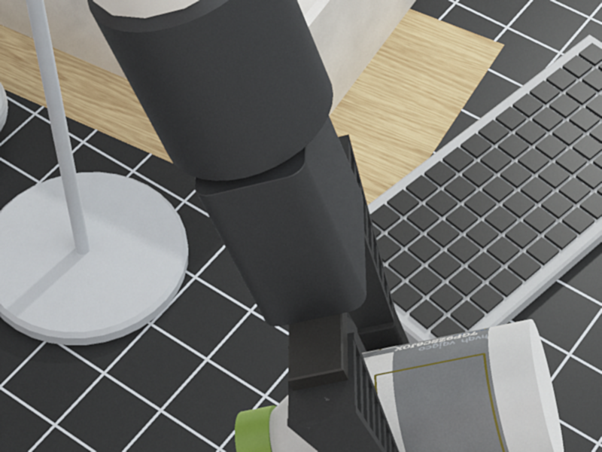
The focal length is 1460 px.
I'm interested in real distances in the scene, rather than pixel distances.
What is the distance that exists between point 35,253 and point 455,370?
53.6cm

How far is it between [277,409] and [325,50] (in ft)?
1.706

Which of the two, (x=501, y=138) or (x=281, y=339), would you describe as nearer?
(x=281, y=339)

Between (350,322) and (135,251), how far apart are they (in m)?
0.155

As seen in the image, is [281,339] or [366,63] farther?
[366,63]

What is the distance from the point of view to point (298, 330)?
0.454 metres

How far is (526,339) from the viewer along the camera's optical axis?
0.511m

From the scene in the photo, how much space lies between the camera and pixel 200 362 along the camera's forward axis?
37.59 inches

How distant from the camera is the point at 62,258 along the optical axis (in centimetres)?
99.0

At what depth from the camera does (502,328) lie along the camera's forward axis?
52.3 cm

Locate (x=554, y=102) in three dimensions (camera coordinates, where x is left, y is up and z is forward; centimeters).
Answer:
(-18.7, 9.1, 107.4)

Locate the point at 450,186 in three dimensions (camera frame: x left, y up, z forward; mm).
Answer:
(-105, 28, 1025)

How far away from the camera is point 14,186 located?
1047 millimetres

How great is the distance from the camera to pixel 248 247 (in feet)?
1.414

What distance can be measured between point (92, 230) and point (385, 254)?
0.663ft

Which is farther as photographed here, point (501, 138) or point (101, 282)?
point (501, 138)

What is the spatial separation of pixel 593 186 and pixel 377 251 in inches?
20.57

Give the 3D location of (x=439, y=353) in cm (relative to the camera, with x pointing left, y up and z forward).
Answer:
(-4.9, -4.5, 51.9)

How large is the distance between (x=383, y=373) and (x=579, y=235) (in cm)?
51.0

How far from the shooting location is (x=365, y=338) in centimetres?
54.7

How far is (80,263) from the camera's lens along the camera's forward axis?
987mm
